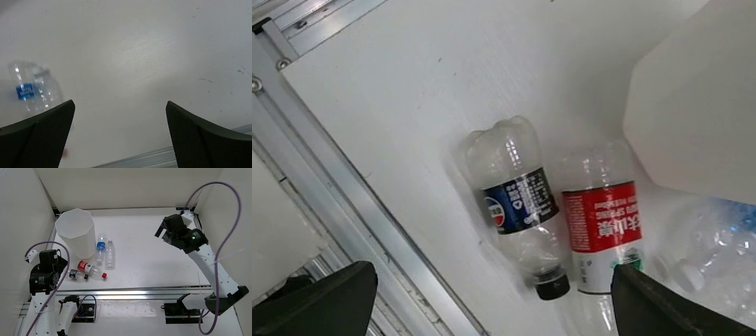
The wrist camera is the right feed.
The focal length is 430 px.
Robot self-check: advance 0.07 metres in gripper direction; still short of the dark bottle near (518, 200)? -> yep
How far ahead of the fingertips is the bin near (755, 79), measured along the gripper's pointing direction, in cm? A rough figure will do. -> 12 centimetres
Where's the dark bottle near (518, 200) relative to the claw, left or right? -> right
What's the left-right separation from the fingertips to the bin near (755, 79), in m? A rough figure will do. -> 0.14 metres to the right
